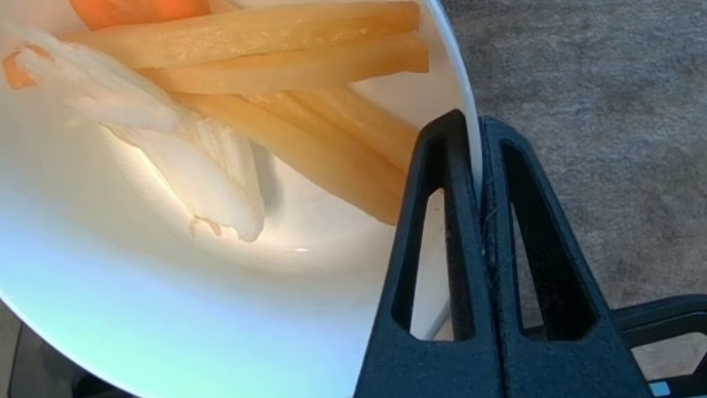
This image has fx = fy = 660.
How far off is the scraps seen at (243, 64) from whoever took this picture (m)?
~0.138 meters

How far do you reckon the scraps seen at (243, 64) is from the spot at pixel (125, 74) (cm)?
~2.5 centimeters

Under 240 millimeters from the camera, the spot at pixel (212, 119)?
yes

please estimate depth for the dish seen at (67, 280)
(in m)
~0.155 meters

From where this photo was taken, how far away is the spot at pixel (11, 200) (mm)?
~150 millimeters

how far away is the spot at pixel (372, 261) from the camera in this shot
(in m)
~0.161 meters

